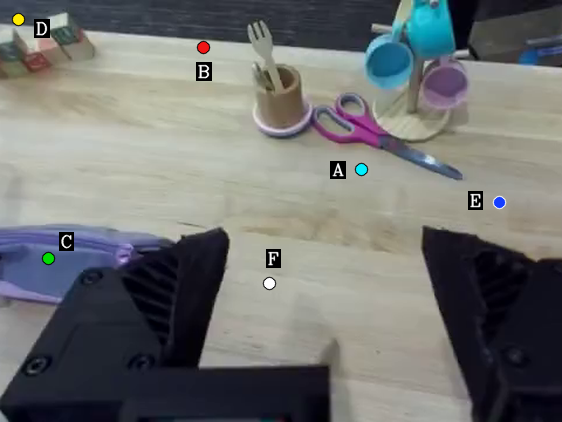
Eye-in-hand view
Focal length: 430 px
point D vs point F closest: point F
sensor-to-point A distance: 0.524 metres
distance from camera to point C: 0.432 metres
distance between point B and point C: 0.399 metres
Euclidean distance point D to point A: 2.494 metres
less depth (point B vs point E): point E
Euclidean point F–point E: 0.279 metres
